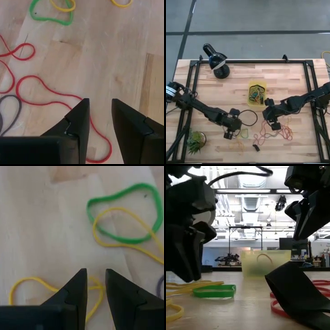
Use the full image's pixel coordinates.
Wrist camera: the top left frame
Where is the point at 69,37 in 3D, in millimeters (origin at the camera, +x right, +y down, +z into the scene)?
(-17, -61, 205)

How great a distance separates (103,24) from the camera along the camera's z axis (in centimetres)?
20.9

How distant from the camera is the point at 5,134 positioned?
0.179 m

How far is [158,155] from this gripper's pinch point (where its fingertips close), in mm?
58

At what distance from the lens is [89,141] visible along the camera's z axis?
0.579 feet

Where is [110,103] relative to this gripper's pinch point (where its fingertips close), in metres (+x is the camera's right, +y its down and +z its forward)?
(0.020, 0.009, 0.077)

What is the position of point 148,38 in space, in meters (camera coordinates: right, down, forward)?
(0.094, -0.062, 0.205)

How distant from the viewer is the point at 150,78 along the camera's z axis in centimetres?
19.2

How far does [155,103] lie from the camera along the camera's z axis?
18.5 centimetres

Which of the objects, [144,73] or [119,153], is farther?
[144,73]

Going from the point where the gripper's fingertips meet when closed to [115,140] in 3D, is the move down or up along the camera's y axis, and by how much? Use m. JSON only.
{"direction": "down", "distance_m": 0.052}

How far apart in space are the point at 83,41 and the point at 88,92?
0.234 ft

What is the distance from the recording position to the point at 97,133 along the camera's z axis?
178mm

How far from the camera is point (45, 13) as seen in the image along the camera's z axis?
0.698 ft

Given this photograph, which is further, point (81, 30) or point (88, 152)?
point (81, 30)

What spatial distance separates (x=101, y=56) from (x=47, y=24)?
8.8 cm

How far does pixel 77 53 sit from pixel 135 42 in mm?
83

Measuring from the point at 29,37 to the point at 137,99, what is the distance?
0.544 ft

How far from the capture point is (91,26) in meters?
0.209

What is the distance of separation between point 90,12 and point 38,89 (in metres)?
0.131

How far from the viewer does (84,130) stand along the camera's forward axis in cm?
6.5

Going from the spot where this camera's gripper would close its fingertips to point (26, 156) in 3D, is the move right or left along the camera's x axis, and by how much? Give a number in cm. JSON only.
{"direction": "left", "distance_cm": 3.0}

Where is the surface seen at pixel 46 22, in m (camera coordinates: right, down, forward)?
(-0.050, -0.083, 0.210)

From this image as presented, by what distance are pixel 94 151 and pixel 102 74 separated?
95 mm

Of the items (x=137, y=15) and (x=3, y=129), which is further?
(x=137, y=15)
